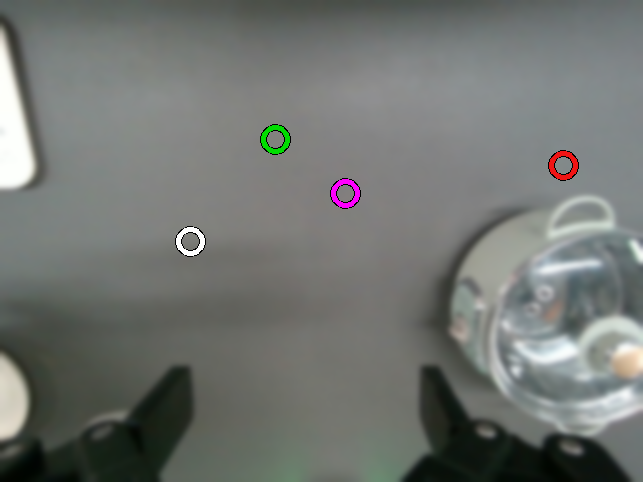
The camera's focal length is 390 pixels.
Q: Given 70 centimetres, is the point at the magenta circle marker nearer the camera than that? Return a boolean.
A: True
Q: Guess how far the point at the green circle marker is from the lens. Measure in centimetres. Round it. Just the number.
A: 51
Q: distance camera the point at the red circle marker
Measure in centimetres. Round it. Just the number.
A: 52
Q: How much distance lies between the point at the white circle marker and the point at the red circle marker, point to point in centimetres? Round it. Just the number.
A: 52
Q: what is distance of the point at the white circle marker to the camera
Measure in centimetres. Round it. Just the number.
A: 55
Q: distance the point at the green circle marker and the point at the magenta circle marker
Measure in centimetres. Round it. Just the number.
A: 12
